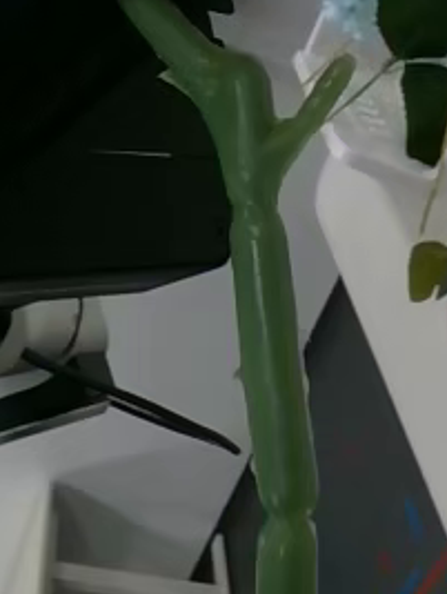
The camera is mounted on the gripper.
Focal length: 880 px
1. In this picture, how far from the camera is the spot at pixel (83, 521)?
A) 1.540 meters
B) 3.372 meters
B
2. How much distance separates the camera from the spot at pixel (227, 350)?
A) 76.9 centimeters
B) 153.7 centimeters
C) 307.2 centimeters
C
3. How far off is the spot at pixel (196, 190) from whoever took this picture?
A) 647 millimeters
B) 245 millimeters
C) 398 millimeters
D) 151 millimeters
D
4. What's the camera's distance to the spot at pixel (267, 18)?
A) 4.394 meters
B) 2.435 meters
B
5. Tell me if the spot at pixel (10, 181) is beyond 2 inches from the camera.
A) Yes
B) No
A
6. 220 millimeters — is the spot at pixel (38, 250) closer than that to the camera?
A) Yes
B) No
A
